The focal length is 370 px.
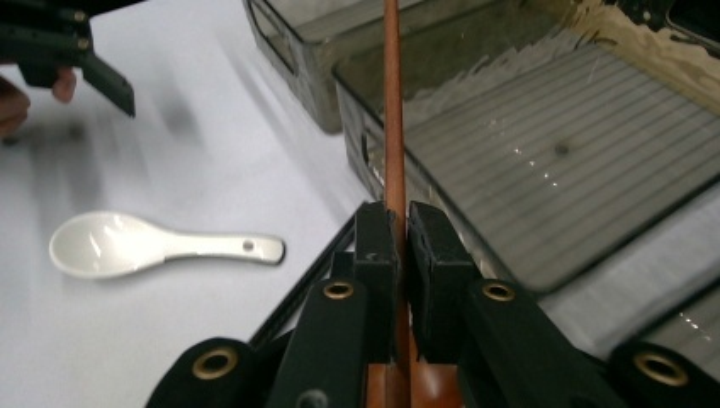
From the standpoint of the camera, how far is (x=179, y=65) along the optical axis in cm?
34.5

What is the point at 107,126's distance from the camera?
306 millimetres

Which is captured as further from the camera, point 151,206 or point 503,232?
point 151,206

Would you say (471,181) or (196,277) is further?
(471,181)

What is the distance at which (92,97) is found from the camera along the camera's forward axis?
0.329 metres

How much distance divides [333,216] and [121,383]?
5.69 inches

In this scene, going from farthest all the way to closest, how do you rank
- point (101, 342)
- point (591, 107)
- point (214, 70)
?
point (214, 70)
point (591, 107)
point (101, 342)

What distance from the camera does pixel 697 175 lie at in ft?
0.757

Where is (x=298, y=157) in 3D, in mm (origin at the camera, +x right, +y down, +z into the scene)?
(-45, -34, 268)

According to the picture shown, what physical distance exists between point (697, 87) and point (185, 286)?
1.231ft

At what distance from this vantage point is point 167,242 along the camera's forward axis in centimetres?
22.1

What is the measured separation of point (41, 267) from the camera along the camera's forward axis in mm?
234

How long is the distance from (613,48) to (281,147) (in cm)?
28.6

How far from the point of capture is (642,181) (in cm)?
23.2

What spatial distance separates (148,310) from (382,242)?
0.626 feet

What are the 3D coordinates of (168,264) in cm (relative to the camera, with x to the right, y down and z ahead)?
(-11.8, 3.7, 22.8)

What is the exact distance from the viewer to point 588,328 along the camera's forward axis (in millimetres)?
186
